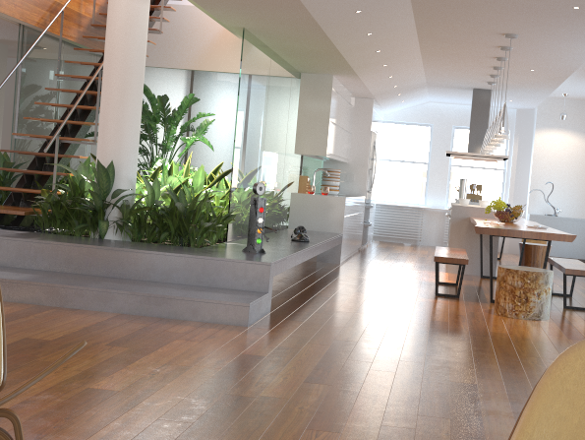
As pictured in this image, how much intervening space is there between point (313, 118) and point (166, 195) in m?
3.56

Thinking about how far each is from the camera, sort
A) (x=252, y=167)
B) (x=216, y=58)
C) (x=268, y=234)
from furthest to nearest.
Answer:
(x=216, y=58), (x=268, y=234), (x=252, y=167)

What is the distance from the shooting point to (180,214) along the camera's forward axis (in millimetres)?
6933

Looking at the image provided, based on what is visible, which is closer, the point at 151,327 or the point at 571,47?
the point at 151,327

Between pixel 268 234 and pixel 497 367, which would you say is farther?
pixel 268 234

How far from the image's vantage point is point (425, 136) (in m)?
15.5

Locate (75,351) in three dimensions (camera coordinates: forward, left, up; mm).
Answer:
(2174, 527, -321)

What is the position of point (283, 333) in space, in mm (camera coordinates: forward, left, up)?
(5578, 54, -720)

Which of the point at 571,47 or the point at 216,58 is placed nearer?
the point at 571,47

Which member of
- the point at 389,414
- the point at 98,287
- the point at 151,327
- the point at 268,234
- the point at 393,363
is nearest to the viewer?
the point at 389,414

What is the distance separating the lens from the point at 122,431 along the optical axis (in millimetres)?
3287

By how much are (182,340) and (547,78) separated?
7331 mm

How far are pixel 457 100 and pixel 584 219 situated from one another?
2882mm

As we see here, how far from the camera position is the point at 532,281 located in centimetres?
698

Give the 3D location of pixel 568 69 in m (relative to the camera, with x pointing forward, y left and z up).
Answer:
(9.93, -3.21, 1.75)

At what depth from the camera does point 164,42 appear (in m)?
11.4

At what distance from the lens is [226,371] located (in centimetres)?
438

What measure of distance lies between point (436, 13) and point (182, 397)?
481 centimetres

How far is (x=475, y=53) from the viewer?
9469mm

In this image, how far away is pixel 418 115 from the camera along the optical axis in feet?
50.4

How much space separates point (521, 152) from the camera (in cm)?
1498

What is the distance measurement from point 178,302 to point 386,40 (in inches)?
158

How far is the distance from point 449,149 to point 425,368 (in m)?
10.9
